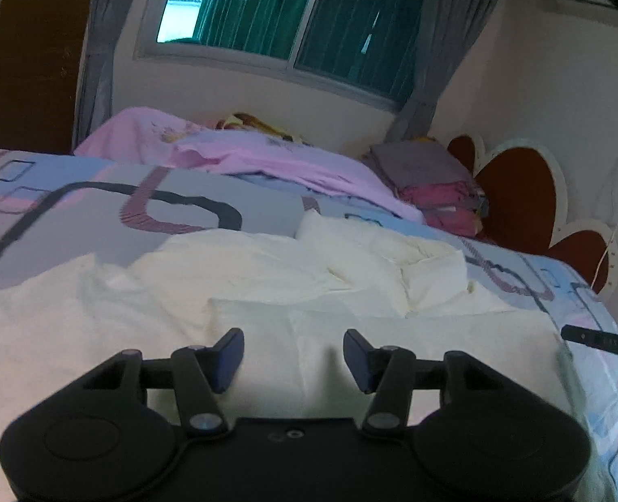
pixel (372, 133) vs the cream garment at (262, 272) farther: pixel (372, 133)
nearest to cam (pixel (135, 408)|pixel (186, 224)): pixel (135, 408)
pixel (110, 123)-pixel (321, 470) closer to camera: pixel (321, 470)
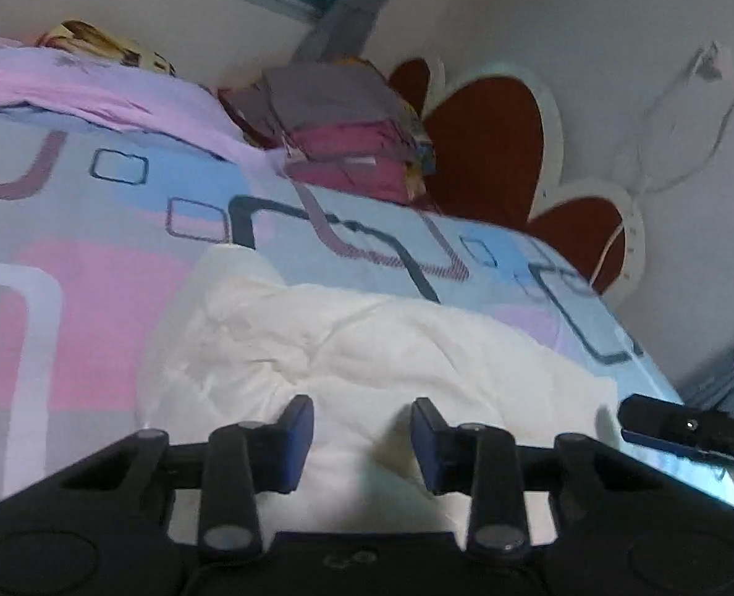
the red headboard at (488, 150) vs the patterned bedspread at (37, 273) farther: red headboard
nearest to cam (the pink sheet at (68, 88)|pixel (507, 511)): pixel (507, 511)
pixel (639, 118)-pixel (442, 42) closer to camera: pixel (639, 118)
